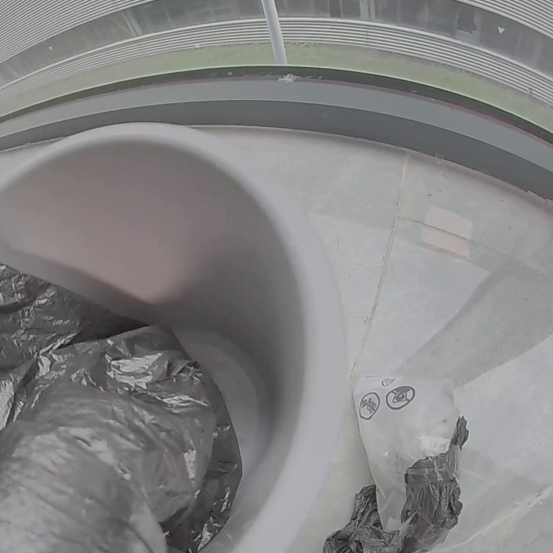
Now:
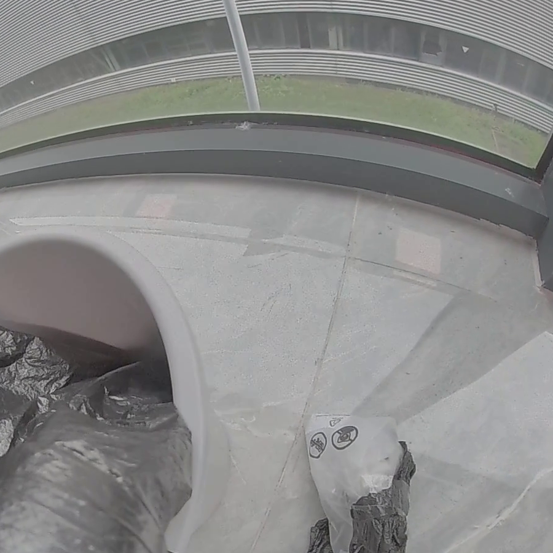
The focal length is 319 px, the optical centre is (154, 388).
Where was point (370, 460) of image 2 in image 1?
[428, 421]
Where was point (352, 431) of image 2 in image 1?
[409, 391]
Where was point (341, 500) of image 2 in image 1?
[394, 464]
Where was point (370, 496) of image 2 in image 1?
[428, 460]
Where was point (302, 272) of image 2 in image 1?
[350, 228]
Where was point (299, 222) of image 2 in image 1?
[346, 177]
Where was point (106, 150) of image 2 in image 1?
[139, 101]
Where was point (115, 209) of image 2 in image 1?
hidden
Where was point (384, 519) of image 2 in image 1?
[441, 484]
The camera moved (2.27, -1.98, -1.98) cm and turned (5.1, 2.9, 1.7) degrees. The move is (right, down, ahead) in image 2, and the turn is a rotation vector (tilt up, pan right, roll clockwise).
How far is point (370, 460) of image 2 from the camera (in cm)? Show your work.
Same point in image 1: (428, 421)
Lens distortion: too large to triangulate
Estimated depth ≈ 20.9 cm
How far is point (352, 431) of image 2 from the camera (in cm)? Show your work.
Same point in image 1: (409, 391)
Lens distortion: too large to triangulate
Estimated depth ≈ 23.3 cm
